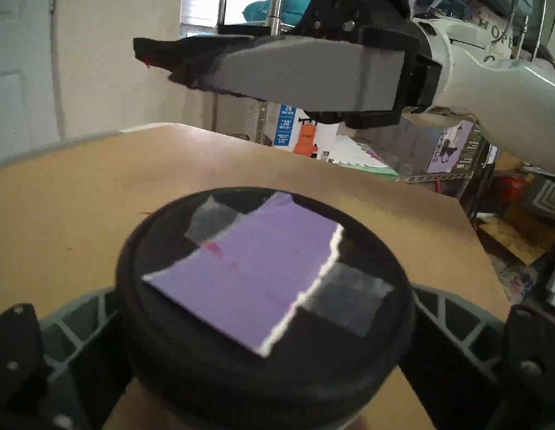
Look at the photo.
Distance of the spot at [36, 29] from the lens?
In this image, the depth of the spot at [36, 29] is roughly 0.622 m.
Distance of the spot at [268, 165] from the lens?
In this image, the depth of the spot at [268, 165] is roughly 0.341 m.
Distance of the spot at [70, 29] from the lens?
In this image, the depth of the spot at [70, 29] is roughly 0.664 m.
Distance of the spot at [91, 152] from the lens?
In this image, the depth of the spot at [91, 152] is roughly 0.279 m.
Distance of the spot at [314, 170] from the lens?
In this image, the depth of the spot at [314, 170] is roughly 0.357 m.
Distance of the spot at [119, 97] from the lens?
In this image, the depth of the spot at [119, 97] is roughly 0.846 m.
